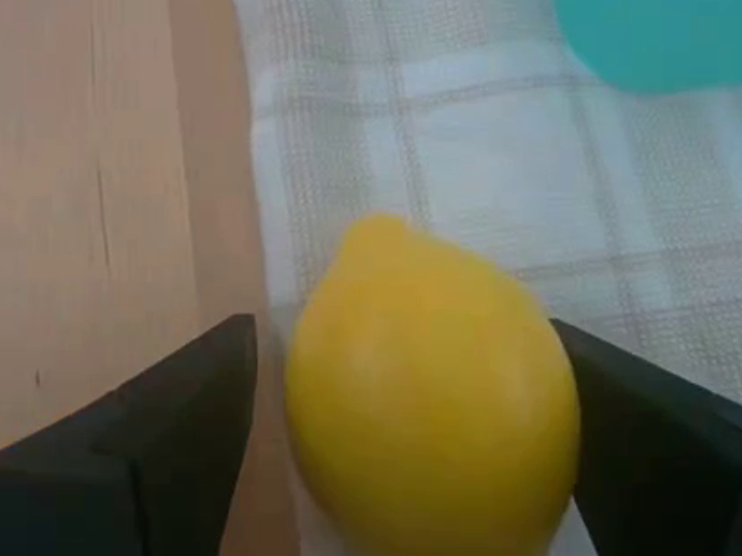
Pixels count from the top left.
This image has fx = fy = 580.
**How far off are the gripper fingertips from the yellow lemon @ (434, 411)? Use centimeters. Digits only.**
3.2

